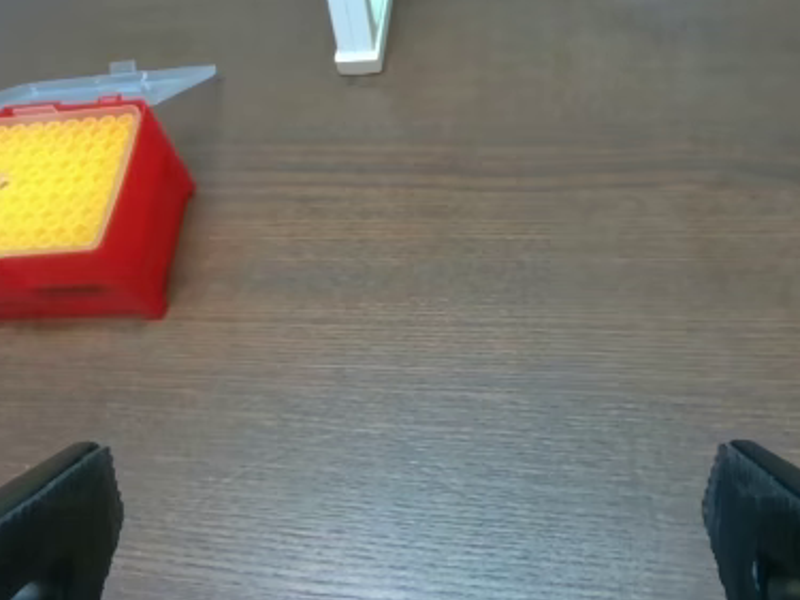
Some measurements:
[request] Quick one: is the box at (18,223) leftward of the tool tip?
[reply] yep
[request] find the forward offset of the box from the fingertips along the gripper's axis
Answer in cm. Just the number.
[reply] 19.0
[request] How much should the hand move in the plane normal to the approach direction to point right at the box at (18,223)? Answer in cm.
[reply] left by 17.1, down by 5.9
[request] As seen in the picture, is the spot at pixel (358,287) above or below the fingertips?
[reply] above
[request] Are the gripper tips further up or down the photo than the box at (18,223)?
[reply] down
